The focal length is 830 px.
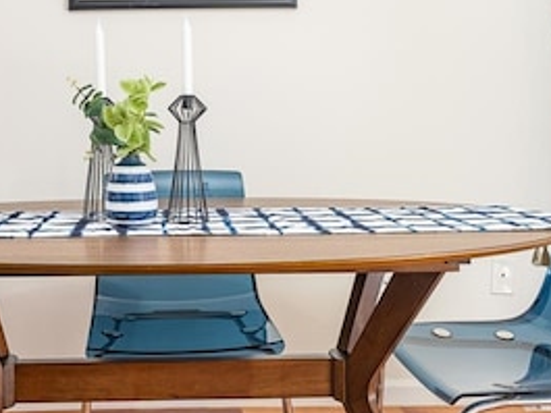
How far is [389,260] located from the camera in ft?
4.47

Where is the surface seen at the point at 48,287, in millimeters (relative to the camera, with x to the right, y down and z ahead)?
(-745, 267, 2708)

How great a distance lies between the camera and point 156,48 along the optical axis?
2661mm

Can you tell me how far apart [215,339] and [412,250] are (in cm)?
67

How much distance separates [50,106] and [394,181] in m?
1.16

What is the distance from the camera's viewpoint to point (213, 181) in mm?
2351

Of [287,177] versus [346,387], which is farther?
[287,177]

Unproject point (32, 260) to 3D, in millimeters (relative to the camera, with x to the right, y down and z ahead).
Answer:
(-387, 86, 1304)

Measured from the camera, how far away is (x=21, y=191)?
8.72 ft

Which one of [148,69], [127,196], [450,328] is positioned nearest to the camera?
[127,196]

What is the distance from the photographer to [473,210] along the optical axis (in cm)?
199

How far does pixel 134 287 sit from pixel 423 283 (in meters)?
0.95

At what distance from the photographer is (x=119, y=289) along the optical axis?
228 centimetres

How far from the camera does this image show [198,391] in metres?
1.78

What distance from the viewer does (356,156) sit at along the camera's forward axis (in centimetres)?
281

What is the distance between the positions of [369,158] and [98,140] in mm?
1280

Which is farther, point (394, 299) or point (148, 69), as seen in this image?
point (148, 69)

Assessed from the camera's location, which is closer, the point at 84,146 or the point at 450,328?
the point at 450,328

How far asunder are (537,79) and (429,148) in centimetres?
43

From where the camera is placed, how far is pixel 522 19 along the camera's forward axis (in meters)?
2.85

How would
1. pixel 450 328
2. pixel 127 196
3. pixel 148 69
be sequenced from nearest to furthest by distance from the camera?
pixel 127 196, pixel 450 328, pixel 148 69

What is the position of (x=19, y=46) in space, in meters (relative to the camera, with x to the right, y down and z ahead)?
(-0.83, -0.52, 2.60)

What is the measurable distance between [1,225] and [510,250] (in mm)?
988
